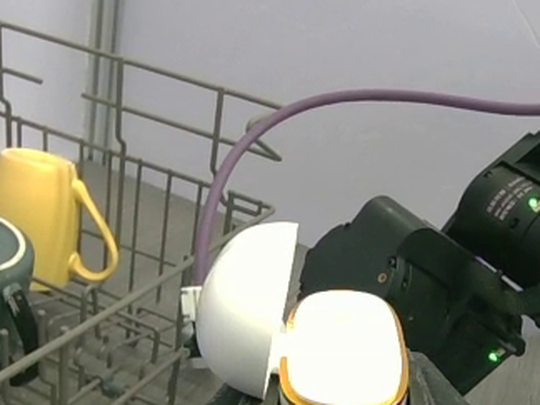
**What's farther from the viewpoint: point (100, 369) or point (505, 55)?**
point (505, 55)

**Which one is more in the foreground, point (520, 212) or point (172, 390)?**
point (520, 212)

**Between point (372, 219) and point (505, 15), which is nearer the lens?**
point (372, 219)

**Need depth of point (529, 197) from the camera. (Unit: centimetres)**
30.2

**What's the as-the-crow-flies distance from point (372, 219) to point (505, 15)? (Unit: centimetres)**
53.7

